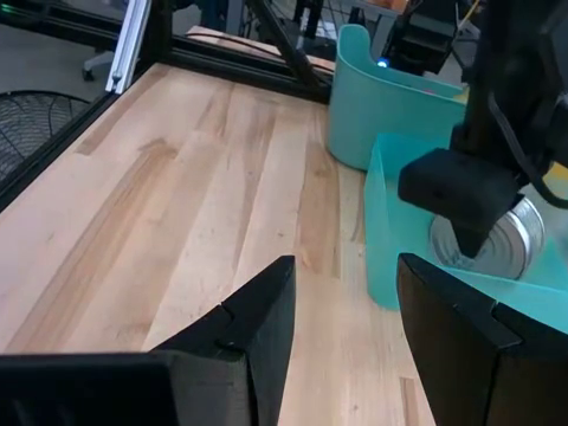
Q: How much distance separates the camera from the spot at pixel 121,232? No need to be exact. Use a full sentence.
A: The depth of the spot at pixel 121,232 is 32 cm.
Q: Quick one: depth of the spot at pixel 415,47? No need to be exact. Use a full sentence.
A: The spot at pixel 415,47 is at a depth of 50 cm.
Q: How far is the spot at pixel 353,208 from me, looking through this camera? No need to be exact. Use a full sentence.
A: The spot at pixel 353,208 appears at a camera distance of 40 cm.
